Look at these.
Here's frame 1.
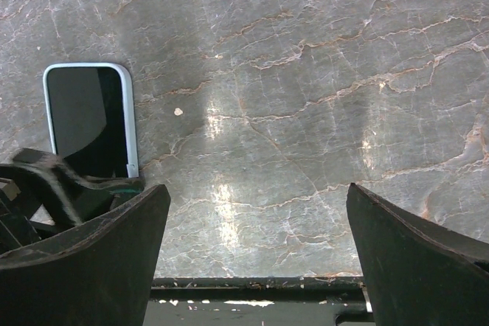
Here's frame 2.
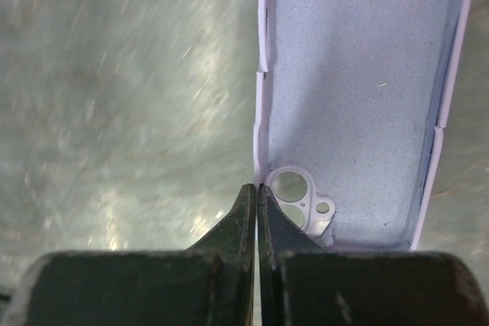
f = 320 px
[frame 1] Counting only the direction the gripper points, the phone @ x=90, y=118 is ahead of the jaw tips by 114 millimeters.
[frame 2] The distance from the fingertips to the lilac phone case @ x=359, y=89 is 68 millimeters.
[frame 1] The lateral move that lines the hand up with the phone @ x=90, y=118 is 141 millimeters left.
